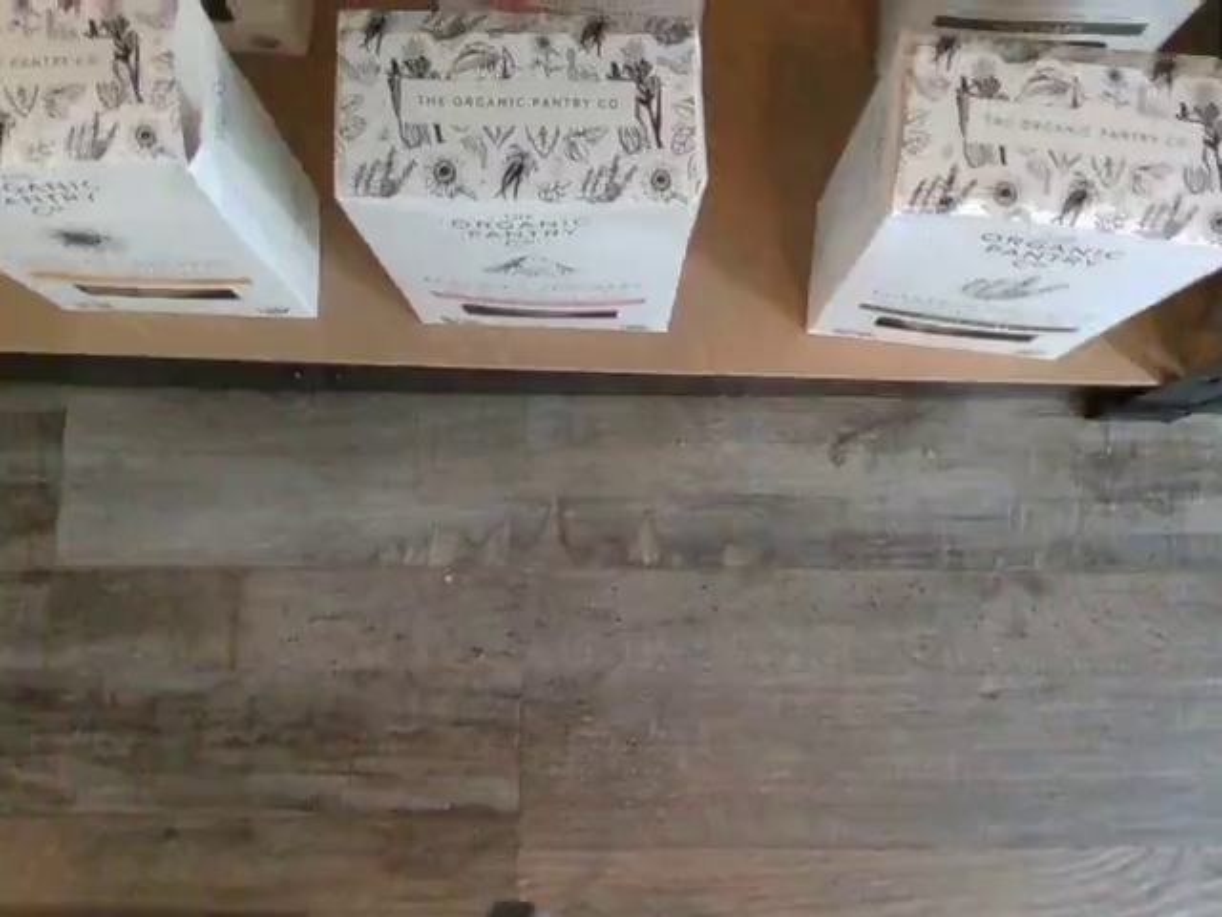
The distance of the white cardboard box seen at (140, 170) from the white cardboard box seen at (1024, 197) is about 291 mm.
